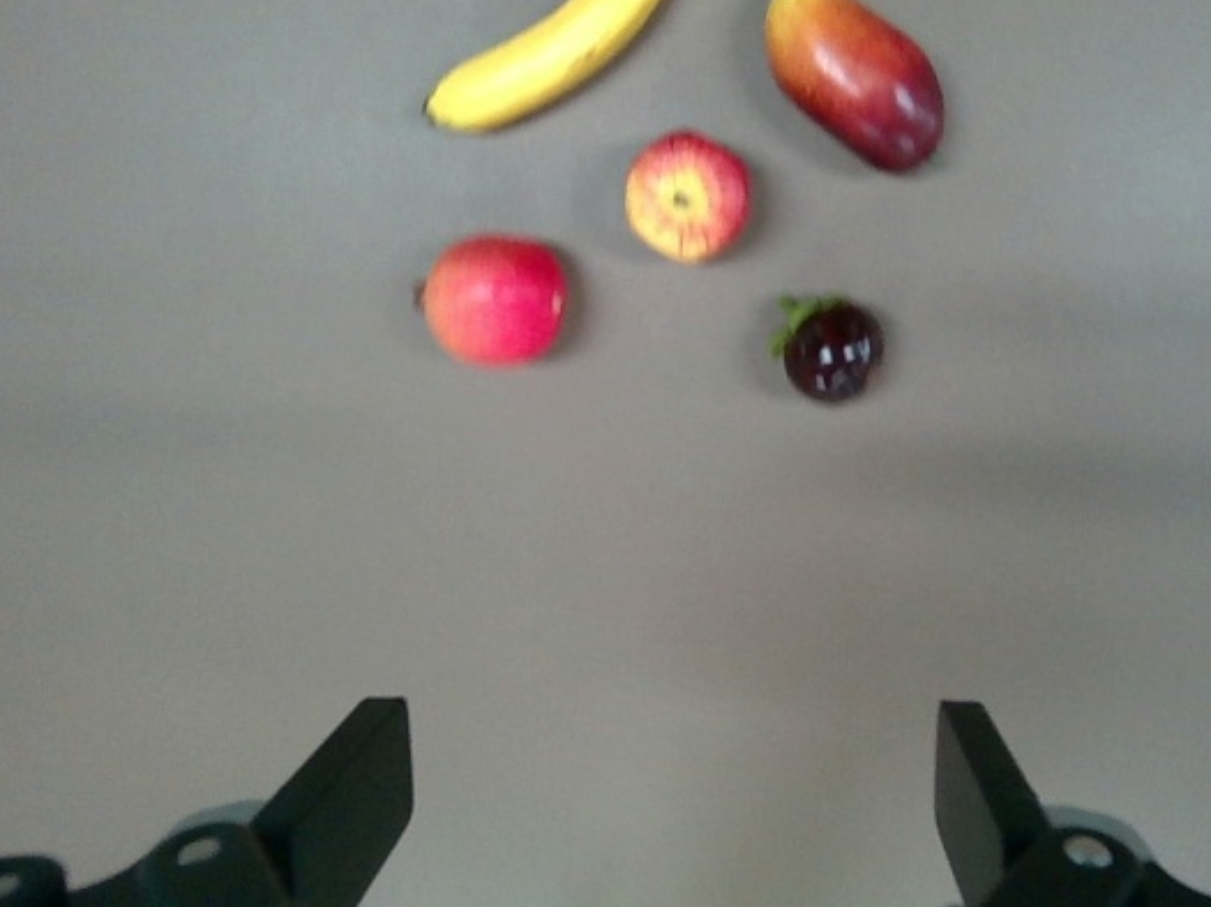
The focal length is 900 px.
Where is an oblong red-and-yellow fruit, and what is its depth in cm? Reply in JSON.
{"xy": [852, 70], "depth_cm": 46.4}
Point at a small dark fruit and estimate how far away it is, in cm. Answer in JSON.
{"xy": [831, 345], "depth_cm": 50.2}
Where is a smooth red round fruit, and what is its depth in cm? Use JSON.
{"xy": [492, 301], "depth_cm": 48.9}
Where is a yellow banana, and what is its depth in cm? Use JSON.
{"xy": [561, 31], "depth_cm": 48.6}
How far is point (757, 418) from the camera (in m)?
0.566
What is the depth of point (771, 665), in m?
0.604
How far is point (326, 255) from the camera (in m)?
0.555
